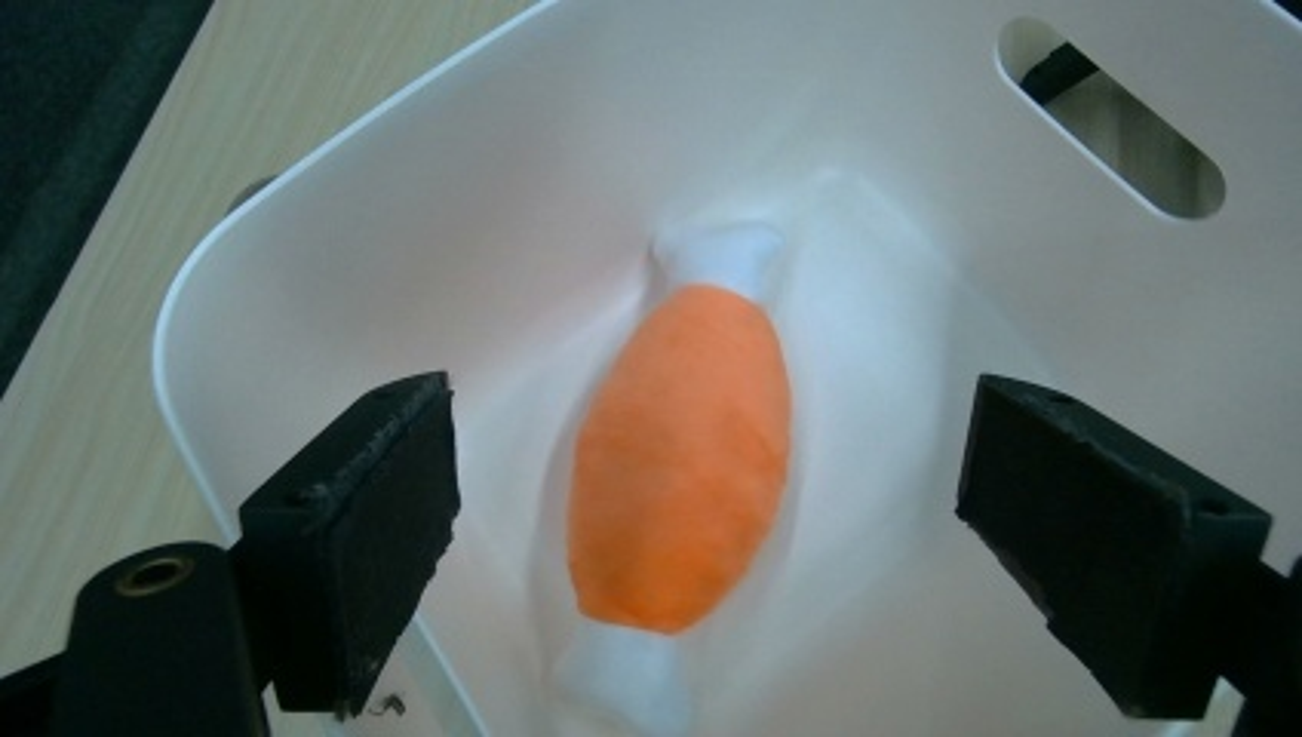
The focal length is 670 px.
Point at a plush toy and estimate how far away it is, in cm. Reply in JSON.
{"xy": [686, 434], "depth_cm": 22.2}
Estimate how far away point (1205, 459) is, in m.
0.223
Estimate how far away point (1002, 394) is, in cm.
8.9
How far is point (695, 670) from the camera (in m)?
0.253
